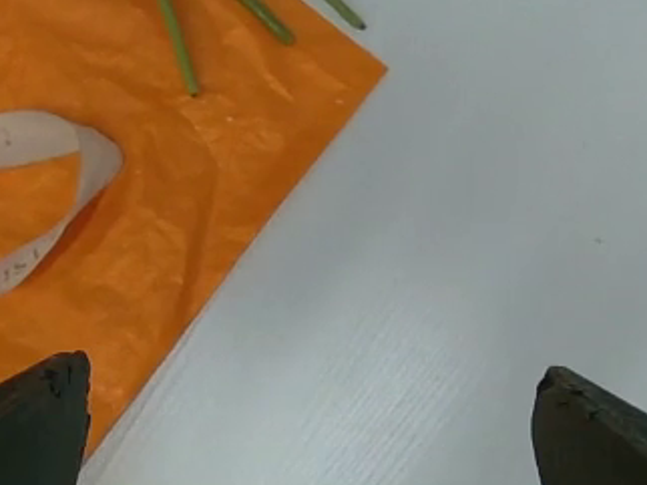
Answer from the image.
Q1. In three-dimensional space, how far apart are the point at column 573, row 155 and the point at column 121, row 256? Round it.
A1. Roughly 21 centimetres

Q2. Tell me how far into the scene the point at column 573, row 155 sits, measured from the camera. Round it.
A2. Roughly 36 centimetres

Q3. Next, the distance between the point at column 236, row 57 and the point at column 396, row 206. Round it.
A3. Roughly 10 centimetres

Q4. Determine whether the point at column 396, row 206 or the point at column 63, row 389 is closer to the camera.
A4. The point at column 63, row 389

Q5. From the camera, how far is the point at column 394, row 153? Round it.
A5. Roughly 35 centimetres

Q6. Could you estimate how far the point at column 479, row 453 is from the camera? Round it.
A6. Roughly 36 centimetres

